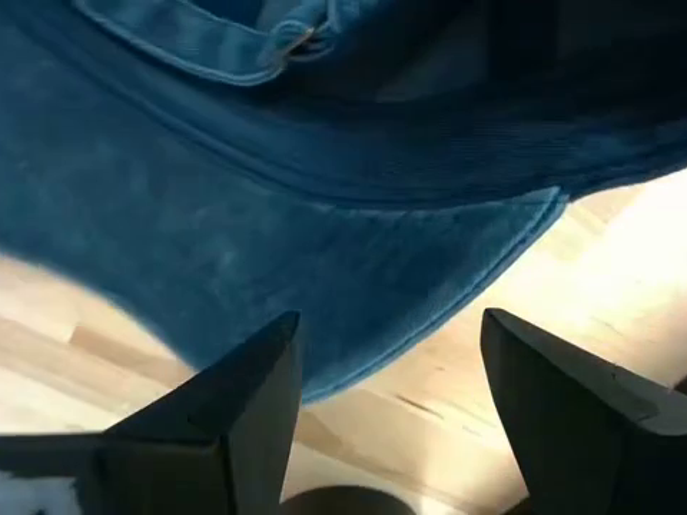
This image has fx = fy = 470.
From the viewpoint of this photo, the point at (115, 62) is 14.1 centimetres away.
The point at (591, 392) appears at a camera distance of 6.6 centimetres.
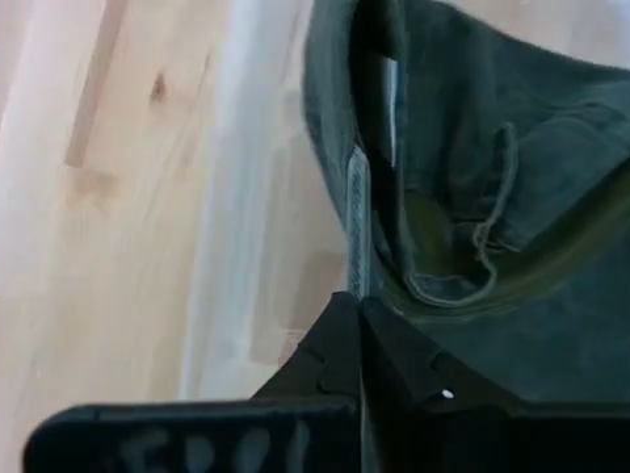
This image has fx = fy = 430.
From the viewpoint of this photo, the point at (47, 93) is 29.8 centimetres away.
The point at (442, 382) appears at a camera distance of 6.3 centimetres.
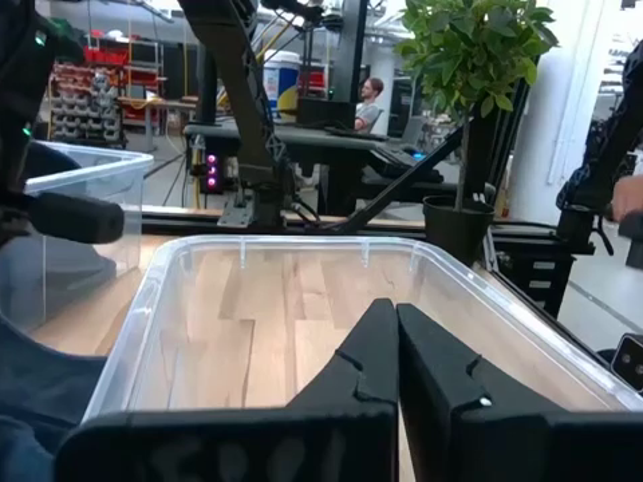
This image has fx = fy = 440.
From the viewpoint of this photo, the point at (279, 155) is 73.6 centimetres away.
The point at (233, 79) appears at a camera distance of 62.0 centimetres.
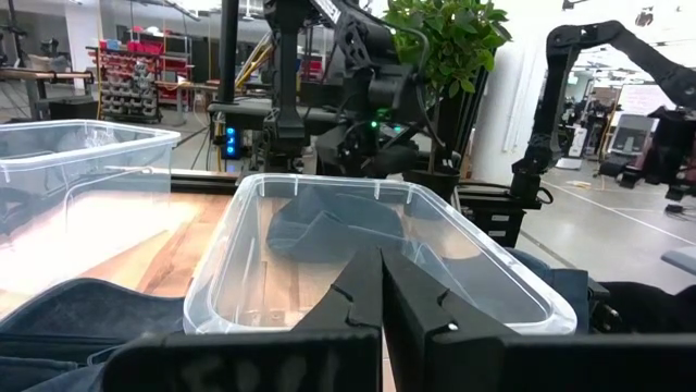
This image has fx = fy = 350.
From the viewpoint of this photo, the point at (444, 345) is 5.5 centimetres away.
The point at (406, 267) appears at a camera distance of 8.7 centimetres.
